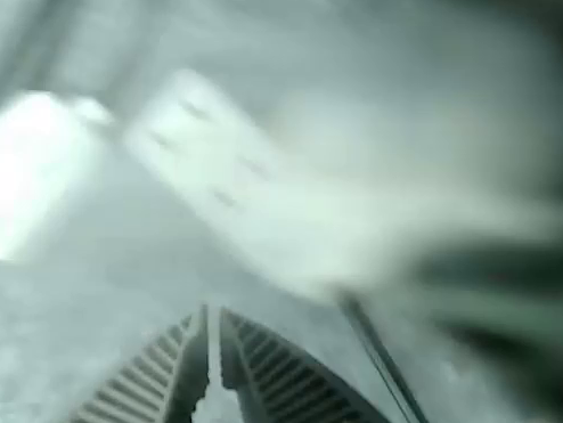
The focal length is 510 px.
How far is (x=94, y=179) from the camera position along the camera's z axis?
0.171m

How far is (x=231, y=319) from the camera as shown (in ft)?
0.392

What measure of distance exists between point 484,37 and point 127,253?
13.2cm

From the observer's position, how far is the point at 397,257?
16.0 cm

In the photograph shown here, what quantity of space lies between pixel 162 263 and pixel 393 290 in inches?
2.92

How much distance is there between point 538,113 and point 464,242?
0.144ft

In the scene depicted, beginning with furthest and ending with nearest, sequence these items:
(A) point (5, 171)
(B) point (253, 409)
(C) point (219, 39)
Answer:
(C) point (219, 39) → (A) point (5, 171) → (B) point (253, 409)

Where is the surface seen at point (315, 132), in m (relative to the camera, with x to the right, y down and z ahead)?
(0.011, -0.025, 0.166)

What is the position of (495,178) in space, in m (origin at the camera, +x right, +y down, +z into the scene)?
(0.064, -0.010, 0.157)

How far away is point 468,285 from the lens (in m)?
0.157

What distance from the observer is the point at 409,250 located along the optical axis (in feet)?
0.524

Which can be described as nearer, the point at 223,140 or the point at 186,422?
the point at 186,422

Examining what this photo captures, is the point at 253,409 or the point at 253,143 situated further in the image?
the point at 253,143

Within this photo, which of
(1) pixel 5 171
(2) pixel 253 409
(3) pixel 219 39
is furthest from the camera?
(3) pixel 219 39

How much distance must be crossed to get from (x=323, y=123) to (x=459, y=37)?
0.161 feet

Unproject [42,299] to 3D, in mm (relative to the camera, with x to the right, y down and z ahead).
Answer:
(-79, 29, 169)

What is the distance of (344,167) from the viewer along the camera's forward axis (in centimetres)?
16.4

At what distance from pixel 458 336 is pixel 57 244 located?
0.433 feet

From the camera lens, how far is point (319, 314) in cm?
16.0

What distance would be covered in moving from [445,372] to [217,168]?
0.095 m

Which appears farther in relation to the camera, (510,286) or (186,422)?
(510,286)

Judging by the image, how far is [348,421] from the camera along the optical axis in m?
0.085

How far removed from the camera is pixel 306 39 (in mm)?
169
